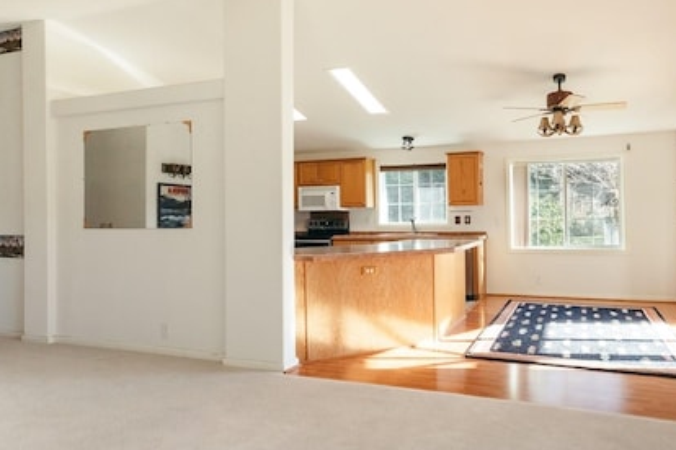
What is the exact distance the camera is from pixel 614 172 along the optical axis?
20.7 feet

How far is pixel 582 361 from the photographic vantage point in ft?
11.7

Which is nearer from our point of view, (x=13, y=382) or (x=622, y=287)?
(x=13, y=382)

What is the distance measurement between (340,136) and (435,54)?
2.69 metres

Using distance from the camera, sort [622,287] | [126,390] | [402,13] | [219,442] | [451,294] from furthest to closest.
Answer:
[622,287] → [451,294] → [402,13] → [126,390] → [219,442]

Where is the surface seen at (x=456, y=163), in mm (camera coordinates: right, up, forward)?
(1757, 899, 6945)

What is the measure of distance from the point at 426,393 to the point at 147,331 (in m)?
2.46

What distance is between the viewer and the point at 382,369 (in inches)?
145

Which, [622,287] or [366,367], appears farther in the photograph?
[622,287]

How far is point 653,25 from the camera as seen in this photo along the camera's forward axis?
3732 mm

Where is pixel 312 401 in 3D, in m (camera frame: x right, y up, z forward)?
(-0.13, -1.06, 3.01)

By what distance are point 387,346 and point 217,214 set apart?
1805mm

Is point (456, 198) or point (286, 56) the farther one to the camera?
point (456, 198)

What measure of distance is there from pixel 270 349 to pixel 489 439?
1785 mm

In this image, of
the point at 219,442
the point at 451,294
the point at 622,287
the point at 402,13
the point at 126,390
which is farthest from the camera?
the point at 622,287

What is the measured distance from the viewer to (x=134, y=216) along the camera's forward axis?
4391 mm

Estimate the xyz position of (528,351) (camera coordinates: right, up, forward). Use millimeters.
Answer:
(1605, -1063, 3925)

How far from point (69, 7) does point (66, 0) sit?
153mm

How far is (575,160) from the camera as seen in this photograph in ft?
21.2

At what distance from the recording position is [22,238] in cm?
504

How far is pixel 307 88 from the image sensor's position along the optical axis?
5703 mm

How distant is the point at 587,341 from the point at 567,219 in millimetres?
2921

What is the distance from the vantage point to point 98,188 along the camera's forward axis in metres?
4.61
